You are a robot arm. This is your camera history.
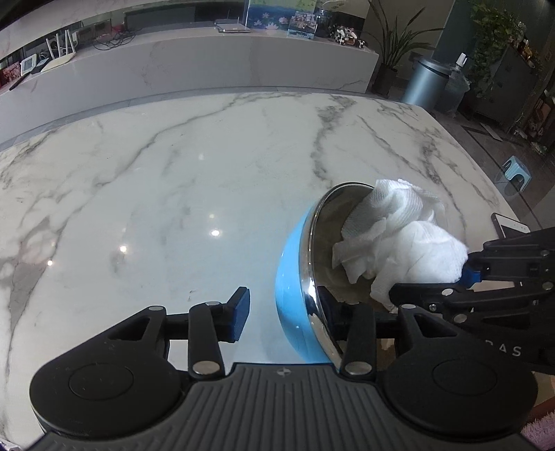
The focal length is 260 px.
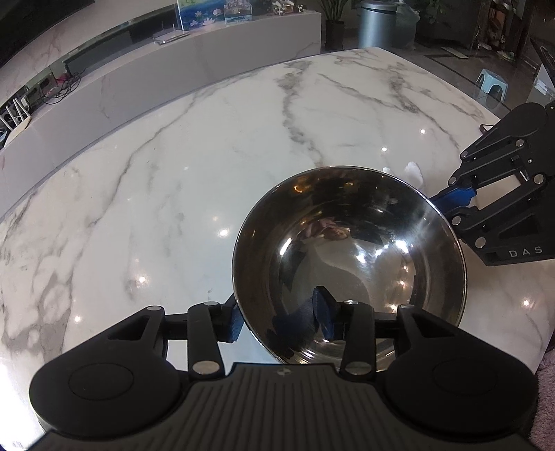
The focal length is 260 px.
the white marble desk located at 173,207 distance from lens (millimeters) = 240
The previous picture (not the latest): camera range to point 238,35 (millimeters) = 974
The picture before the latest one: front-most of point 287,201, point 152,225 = point 152,225
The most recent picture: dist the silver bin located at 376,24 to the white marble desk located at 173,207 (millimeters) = 1764
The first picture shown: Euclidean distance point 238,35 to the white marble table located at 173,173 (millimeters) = 1133
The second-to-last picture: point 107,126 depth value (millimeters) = 294
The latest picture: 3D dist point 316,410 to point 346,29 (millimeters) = 2038
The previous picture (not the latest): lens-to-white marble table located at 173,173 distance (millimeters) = 261
